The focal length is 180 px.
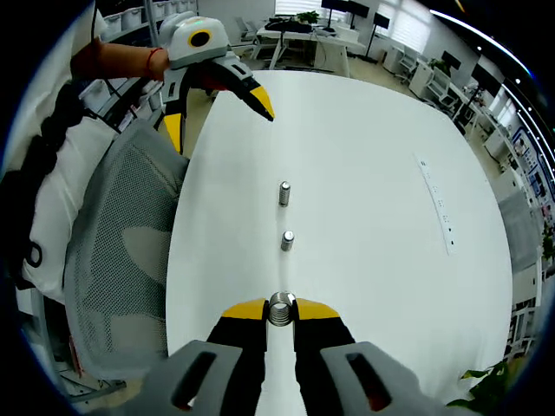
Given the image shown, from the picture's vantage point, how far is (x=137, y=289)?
22.4 cm

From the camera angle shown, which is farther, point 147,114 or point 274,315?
point 147,114

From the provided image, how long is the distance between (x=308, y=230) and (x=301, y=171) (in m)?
0.123

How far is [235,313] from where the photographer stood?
8.3 cm

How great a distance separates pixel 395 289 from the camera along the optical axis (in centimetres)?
25.7

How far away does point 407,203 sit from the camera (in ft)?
1.089

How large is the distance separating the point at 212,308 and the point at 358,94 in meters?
0.756

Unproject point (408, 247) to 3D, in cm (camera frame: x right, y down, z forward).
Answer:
(24.7, 6.3, 29.0)

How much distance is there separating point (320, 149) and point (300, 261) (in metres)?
0.246

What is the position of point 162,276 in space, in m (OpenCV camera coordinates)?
(-0.230, 0.121, 0.287)

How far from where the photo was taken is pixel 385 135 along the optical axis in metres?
0.424

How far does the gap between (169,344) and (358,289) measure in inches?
12.93

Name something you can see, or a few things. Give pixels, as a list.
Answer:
- grey mesh chair (121, 259)

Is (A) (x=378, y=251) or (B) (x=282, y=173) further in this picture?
(B) (x=282, y=173)

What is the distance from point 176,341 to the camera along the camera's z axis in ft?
0.680

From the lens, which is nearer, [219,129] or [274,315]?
[274,315]

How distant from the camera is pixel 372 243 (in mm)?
292

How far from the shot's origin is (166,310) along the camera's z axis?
0.230 m
